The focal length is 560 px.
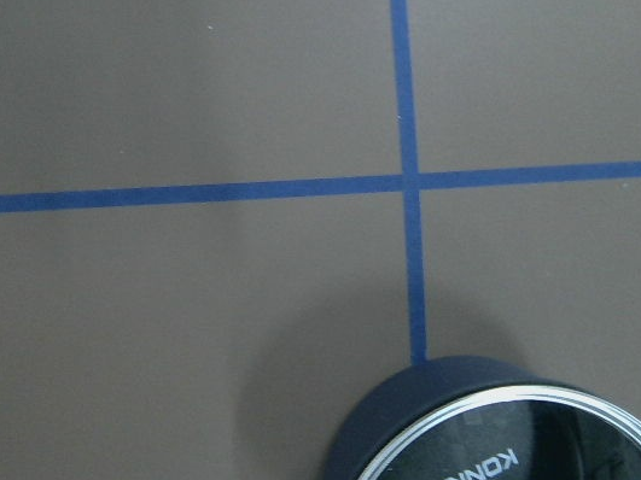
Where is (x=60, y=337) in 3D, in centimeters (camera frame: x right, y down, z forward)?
(-14.6, 5.5, 31.8)

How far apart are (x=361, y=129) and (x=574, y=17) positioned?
0.149m

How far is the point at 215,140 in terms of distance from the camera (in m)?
0.324

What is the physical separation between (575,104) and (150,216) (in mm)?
263

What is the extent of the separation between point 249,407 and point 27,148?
0.193 metres

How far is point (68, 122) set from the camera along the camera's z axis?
318mm

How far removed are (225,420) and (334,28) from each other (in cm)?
23.8

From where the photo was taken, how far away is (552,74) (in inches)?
13.34

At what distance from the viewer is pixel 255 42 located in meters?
0.325

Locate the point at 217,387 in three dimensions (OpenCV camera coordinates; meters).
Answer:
(-0.059, 0.085, 0.325)

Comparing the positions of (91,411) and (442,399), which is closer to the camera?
(442,399)

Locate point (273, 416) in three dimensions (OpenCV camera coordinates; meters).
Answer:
(-0.027, 0.103, 0.327)

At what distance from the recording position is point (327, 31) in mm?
328

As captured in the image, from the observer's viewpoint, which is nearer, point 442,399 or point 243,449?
point 442,399

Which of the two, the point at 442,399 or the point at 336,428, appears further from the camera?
the point at 336,428

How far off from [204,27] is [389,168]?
135mm

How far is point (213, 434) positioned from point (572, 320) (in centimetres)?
22.5

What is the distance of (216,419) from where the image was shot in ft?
1.066

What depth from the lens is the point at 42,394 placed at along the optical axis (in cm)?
31.7

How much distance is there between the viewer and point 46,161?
1.039 feet

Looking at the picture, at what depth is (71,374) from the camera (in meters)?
0.318
